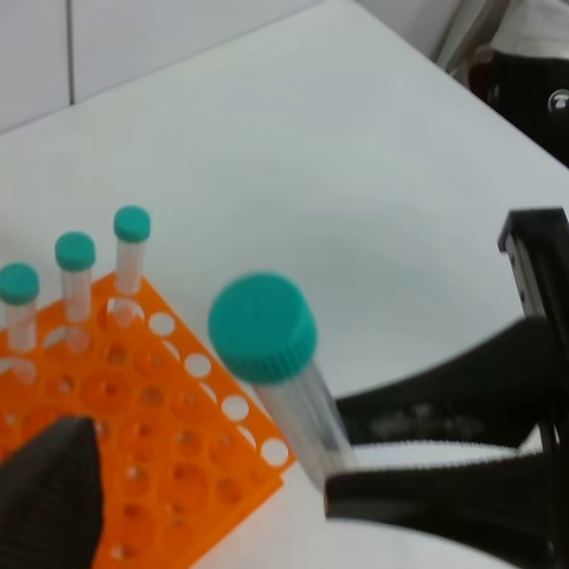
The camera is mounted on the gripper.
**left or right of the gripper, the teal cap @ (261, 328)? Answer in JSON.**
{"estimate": "left"}

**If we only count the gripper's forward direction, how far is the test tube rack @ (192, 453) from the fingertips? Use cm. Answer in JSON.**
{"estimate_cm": 24.1}

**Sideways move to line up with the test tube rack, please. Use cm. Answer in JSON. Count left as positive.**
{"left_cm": 6.8}

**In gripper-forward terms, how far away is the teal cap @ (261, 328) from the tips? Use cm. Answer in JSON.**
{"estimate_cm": 1.3}

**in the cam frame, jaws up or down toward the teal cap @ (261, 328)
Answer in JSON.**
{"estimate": "up"}

